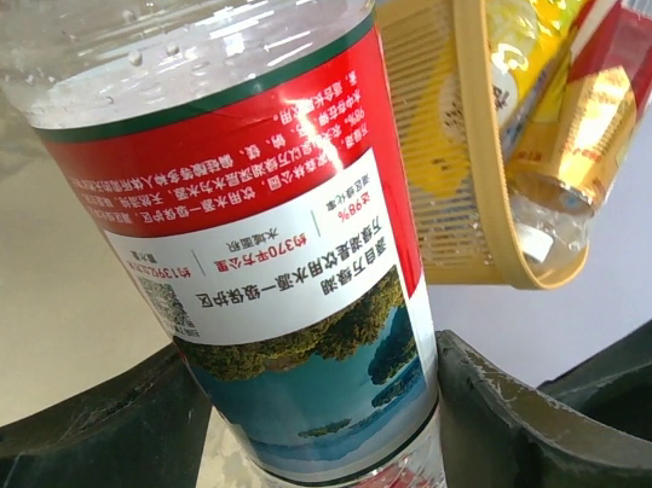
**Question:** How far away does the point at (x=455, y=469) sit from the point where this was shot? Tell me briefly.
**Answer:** Looks like 11.2 cm.

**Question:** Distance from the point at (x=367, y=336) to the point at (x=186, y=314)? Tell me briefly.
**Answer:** Best guess: 3.4 cm.

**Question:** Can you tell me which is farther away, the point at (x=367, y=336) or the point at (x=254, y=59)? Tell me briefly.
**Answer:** The point at (x=367, y=336) lies farther out.

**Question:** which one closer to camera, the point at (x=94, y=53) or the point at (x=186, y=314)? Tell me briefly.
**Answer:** Should be the point at (x=94, y=53).

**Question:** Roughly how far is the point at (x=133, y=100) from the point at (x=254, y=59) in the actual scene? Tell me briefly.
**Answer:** Roughly 1.8 cm.

